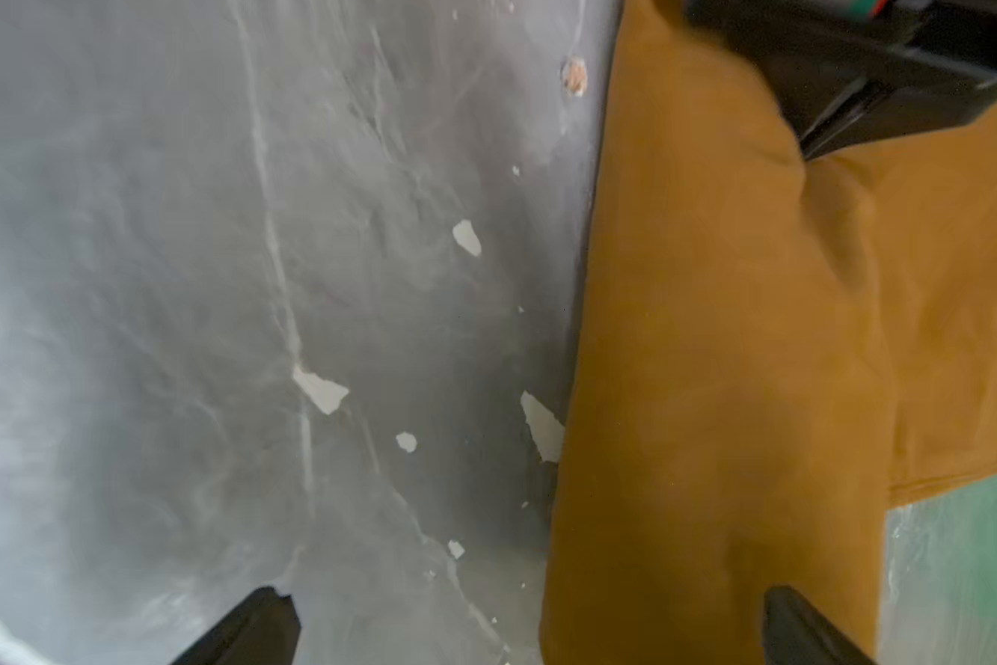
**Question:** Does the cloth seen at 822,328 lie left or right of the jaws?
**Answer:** right

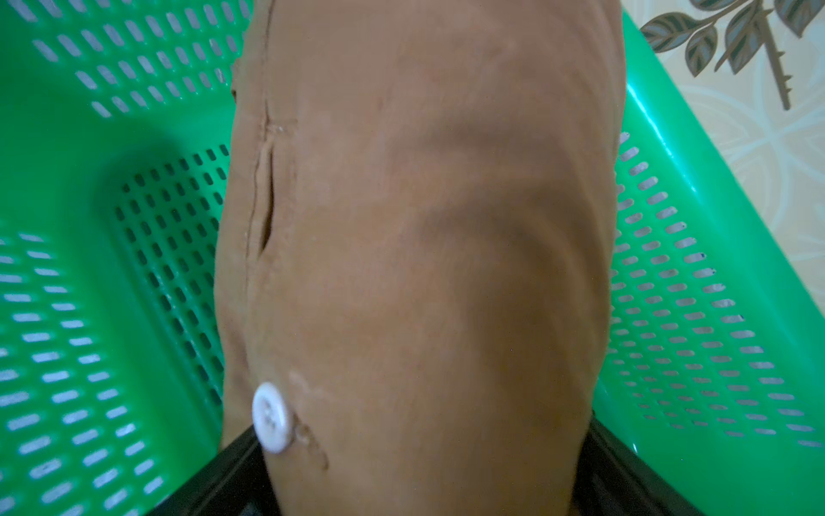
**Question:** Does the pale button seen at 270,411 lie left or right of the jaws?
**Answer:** left

